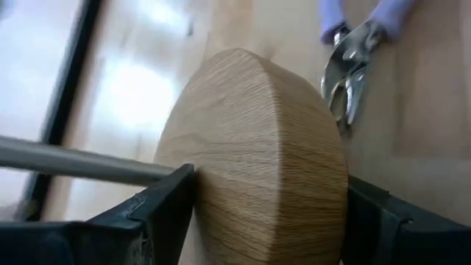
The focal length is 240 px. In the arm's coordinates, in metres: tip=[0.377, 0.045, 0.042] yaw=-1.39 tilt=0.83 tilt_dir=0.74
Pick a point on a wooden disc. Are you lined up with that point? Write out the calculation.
Wooden disc: at (251, 129)
Spot straight below the gripper: (259, 176)
Gap right in the picture ≈ 0.011 m (as if seen from straight overhead; perspective puts the point's pixel left of the landing spot)
Gap up in the picture ≈ 0.011 m
Picture right, in the arm's axes = (cos(yaw), sin(yaw)) = (cos(-1.39), sin(-1.39)) = (0.180, -0.984)
Picture up, in the arm's axes = (-sin(yaw), cos(yaw)) = (0.984, 0.180)
Move = gap right × picture right + gap up × picture up = 0.011 × (0.180, -0.984) + 0.011 × (0.984, 0.180) = (0.013, -0.009) m
Target = tip + move = (0.377, 0.045) + (0.013, -0.009) = (0.390, 0.036) m
Distance to move = √(0.013² + (-0.009)²) = 0.016 m
Lined up (within 0.02 m)? 0.016 < 0.02, so yes
